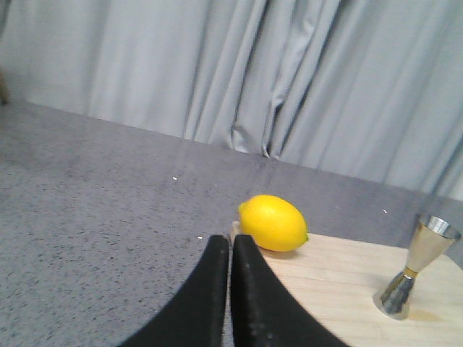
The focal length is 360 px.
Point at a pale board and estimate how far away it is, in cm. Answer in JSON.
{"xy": [333, 275], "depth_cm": 44.5}
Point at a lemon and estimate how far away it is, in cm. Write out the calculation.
Position in the image: (277, 225)
Endpoints: (247, 201), (299, 245)
Apparent span = sqrt((299 - 247)^2 + (245 - 201)^2) = 68 px
Physical span: about 8.1 cm
Depth = focal length * physical span / apparent span = 360 * 8.1 / 68 = 42.9 cm
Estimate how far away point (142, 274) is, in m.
0.364
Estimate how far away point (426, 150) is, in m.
0.897
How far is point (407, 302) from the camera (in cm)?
40.8
